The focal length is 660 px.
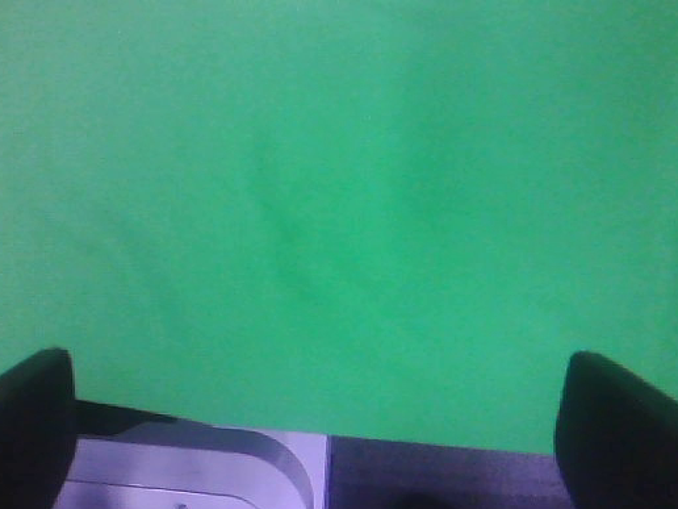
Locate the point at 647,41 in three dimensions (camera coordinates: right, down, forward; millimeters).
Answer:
(135, -93, 291)

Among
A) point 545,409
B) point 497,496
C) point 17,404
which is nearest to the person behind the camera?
point 17,404

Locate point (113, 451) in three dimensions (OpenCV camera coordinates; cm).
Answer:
(-20.2, 17.6, 59.4)

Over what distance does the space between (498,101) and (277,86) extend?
0.10 metres

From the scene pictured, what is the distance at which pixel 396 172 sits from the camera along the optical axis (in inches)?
12.30

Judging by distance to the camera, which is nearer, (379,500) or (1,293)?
(1,293)

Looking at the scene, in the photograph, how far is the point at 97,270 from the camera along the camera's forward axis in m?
0.33

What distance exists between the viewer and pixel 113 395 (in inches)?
13.71

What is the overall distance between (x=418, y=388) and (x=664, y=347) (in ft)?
0.39

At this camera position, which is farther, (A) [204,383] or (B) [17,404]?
(A) [204,383]

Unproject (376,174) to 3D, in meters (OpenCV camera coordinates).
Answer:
(0.018, -0.038, 0.313)

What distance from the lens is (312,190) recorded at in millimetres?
317

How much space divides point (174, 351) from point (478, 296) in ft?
0.52

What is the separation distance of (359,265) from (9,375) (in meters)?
0.23

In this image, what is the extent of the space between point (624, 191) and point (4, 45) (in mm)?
301

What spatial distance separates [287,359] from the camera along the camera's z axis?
33.7 centimetres

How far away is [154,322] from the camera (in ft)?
1.11

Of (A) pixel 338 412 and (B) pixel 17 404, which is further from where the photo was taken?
(A) pixel 338 412

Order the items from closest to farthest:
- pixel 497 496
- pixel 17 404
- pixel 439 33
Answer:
pixel 17 404
pixel 439 33
pixel 497 496

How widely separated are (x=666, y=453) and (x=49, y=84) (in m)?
0.31

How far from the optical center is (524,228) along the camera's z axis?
1.030 feet

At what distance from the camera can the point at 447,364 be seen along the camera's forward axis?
0.33 metres

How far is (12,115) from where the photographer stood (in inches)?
12.56
